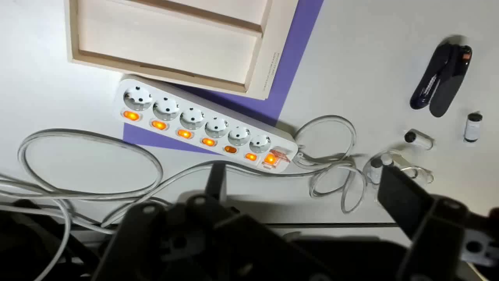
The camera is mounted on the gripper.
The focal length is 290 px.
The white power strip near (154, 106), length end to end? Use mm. 320
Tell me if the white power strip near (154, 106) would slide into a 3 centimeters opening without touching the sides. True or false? False
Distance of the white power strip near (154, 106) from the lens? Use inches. 18
